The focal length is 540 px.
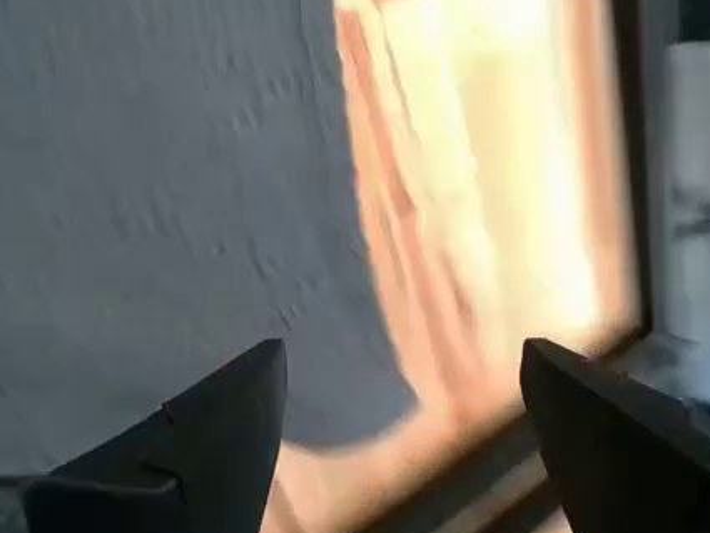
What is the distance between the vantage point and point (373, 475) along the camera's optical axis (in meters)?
0.259

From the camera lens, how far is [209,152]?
0.185 m

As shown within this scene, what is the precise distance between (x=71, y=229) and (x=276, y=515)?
0.147 metres

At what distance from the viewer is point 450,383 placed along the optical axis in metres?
0.270

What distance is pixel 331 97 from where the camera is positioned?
203mm

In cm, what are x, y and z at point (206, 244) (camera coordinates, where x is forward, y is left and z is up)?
(19.2, 5.2, 0.8)

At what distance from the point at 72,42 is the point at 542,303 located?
241mm

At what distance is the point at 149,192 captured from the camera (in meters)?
0.178

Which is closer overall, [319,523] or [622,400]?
[622,400]

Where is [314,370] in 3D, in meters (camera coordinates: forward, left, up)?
(0.229, 0.017, -0.044)

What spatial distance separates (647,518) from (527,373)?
39 millimetres

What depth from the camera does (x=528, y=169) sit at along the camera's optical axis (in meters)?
0.262

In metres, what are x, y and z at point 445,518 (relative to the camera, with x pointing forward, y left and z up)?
(0.278, -0.047, -0.131)

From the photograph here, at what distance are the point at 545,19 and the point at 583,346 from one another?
18.3 cm

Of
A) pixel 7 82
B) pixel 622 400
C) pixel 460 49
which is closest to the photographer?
pixel 622 400

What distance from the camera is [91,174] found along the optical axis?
0.169m

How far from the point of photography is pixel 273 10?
18.5cm

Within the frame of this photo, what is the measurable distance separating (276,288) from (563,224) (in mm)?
161

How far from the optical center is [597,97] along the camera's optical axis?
0.897ft

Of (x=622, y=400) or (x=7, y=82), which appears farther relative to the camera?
(x=7, y=82)

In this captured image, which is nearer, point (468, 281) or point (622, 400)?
point (622, 400)

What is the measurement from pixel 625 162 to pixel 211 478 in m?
0.297

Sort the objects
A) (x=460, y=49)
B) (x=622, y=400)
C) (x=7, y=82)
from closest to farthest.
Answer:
(x=622, y=400) → (x=7, y=82) → (x=460, y=49)
